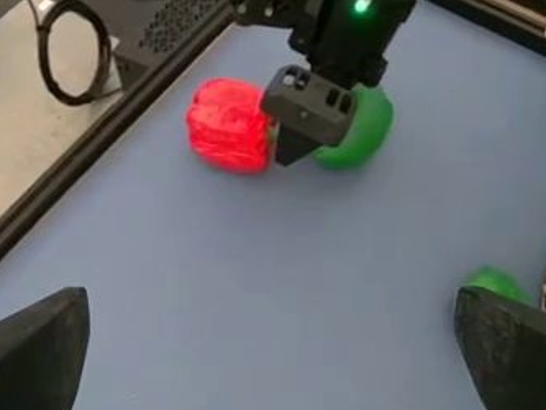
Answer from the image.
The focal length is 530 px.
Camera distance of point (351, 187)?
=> ~49.5 cm
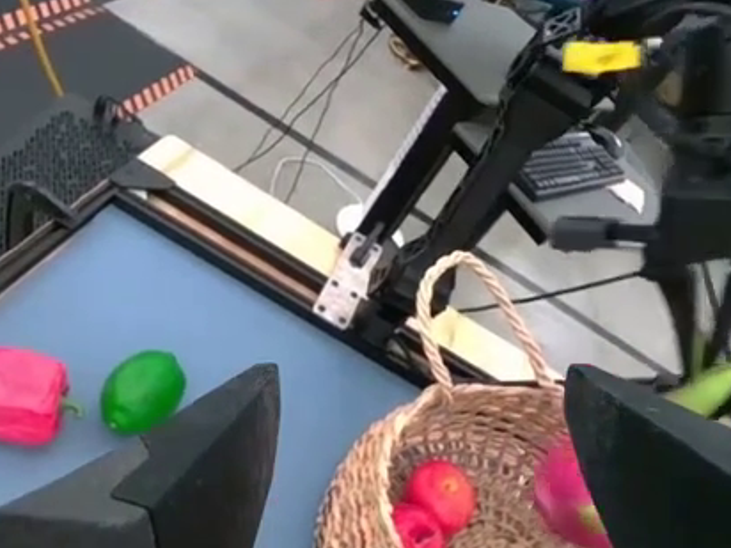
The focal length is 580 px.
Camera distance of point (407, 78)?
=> ~344.3 cm
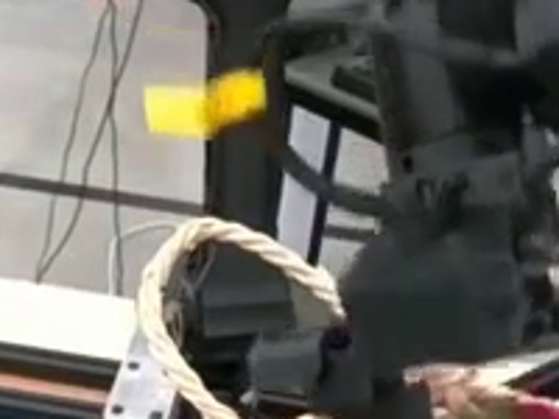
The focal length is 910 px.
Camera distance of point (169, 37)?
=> ~358.5 cm
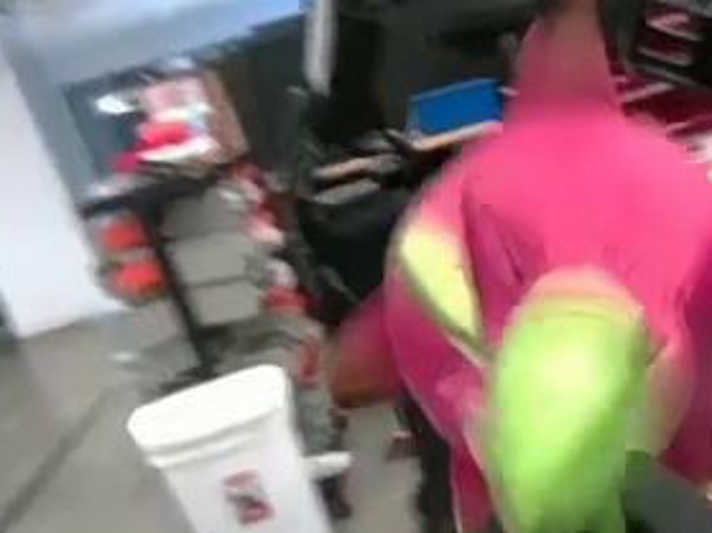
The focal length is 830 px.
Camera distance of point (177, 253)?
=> ~270.3 cm
